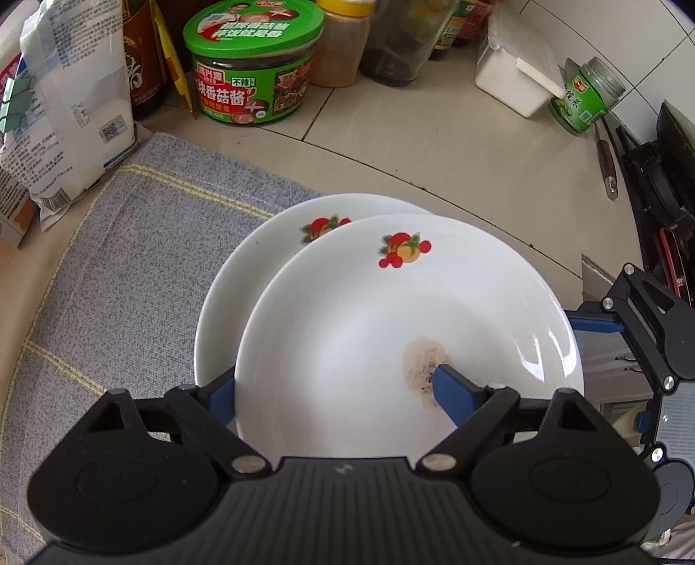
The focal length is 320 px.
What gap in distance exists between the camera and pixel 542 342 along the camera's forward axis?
0.510 ft

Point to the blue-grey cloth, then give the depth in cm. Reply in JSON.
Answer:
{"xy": [130, 244], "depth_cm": 17.7}

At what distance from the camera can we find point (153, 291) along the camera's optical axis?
0.174 meters

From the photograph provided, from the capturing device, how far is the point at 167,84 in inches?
8.02

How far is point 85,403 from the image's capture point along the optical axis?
143 millimetres

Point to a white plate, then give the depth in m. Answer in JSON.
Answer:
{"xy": [391, 313], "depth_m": 0.166}

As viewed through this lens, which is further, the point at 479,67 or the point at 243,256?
the point at 479,67

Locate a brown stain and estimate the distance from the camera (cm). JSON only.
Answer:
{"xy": [424, 363], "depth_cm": 16.7}

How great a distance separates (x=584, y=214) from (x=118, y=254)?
45.7 cm

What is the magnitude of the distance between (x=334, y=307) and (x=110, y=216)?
0.167 meters

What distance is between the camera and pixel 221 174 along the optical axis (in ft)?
0.662

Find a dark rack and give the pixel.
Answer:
(660, 183)

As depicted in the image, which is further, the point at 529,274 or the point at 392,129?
the point at 392,129

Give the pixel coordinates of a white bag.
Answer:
(74, 100)

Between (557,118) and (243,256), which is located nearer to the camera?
(243,256)

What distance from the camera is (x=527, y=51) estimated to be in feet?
0.849

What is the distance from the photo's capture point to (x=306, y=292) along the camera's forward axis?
14.3 centimetres

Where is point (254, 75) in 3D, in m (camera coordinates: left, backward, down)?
(0.060, -0.176, -0.144)

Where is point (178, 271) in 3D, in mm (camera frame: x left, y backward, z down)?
(102, -181, -12)

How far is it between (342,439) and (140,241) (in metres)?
0.170

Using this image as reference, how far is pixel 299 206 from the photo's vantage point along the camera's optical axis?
0.167 meters

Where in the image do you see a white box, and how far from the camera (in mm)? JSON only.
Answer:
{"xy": [517, 74], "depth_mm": 269}
